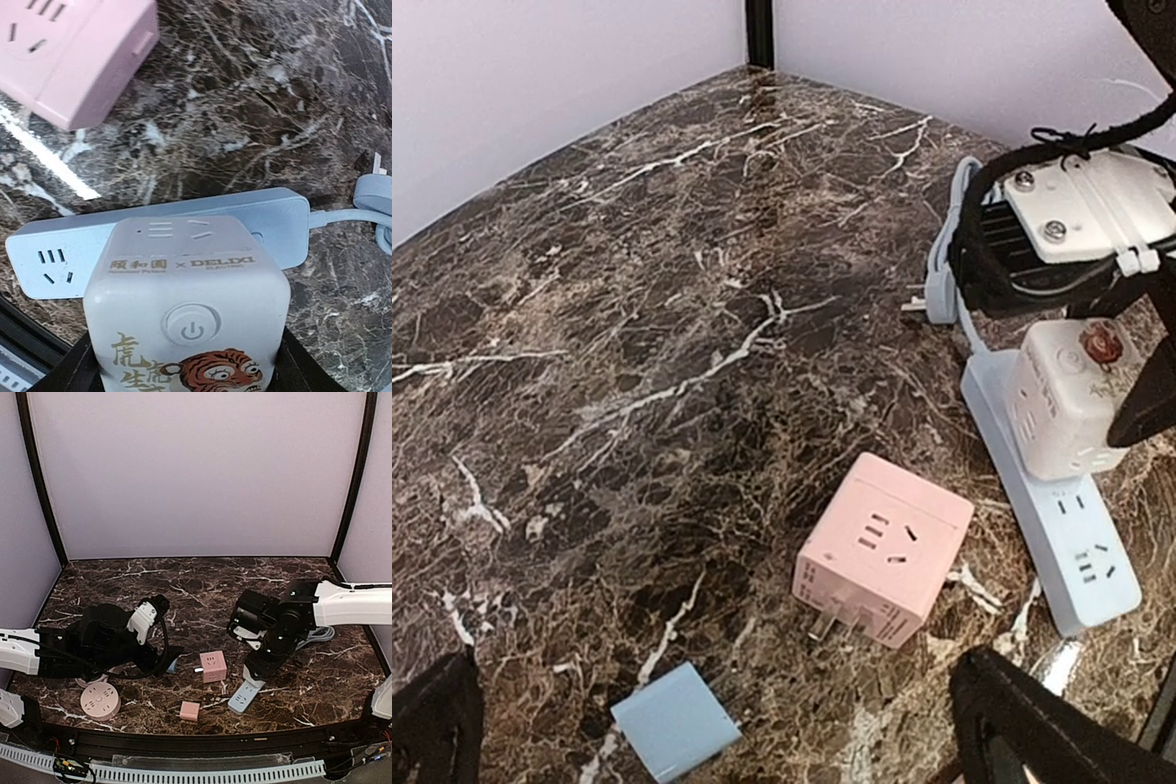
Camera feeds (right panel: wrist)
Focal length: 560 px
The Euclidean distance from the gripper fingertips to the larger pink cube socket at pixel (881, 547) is fourteen centimetres.
